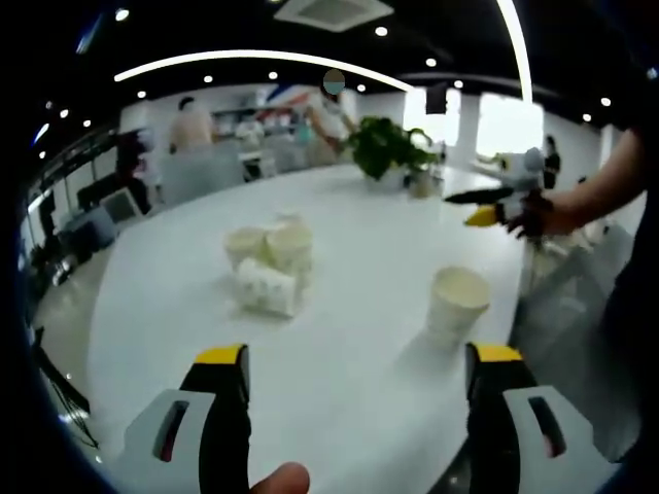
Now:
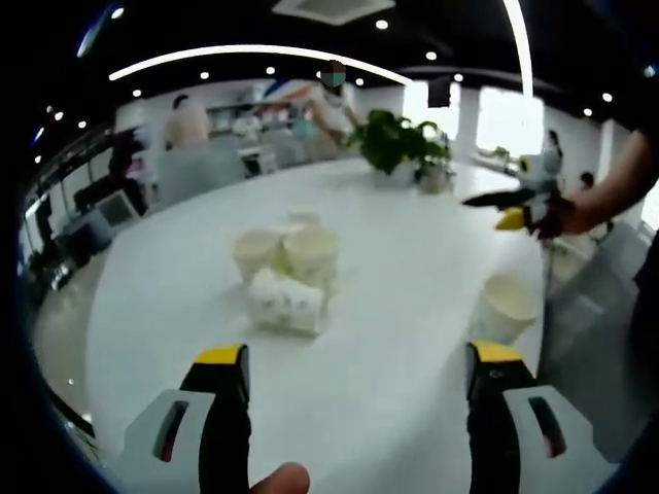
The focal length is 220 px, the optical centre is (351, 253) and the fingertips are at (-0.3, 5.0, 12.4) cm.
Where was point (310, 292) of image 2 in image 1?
[285, 279]
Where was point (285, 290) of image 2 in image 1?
[264, 277]
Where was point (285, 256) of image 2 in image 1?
[268, 249]
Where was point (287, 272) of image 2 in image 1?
[270, 263]
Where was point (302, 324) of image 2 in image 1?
[276, 306]
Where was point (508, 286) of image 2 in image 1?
[461, 277]
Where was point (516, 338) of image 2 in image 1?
[471, 326]
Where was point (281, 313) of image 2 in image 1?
[259, 296]
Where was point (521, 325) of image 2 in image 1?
[474, 313]
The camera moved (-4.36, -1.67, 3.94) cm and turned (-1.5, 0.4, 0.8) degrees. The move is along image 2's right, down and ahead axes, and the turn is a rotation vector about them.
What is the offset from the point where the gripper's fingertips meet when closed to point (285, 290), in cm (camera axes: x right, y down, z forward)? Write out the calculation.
Same point in image 1: (264, 277)
Lens distortion: too large to triangulate
Depth ≈ 24.1 cm
Right of the camera ≈ -7.5 cm
Down from the camera ≈ 4.3 cm
From the fingertips = (right, down, depth) − fingertips = (-7.5, 4.3, 24.1) − (-0.3, 5.0, 12.4) = (-7.2, -0.7, 11.7) cm
Between the fingers? no
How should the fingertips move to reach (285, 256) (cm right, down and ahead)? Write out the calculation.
Same point in image 1: (268, 249)
Lens distortion: too large to triangulate
Depth ≈ 27.6 cm
Right of the camera ≈ -8.5 cm
Down from the camera ≈ 0.4 cm
From the fingertips = (right, down, depth) − fingertips = (-8.5, 0.4, 27.6) − (-0.3, 5.0, 12.4) = (-8.2, -4.6, 15.2) cm
Between the fingers? no
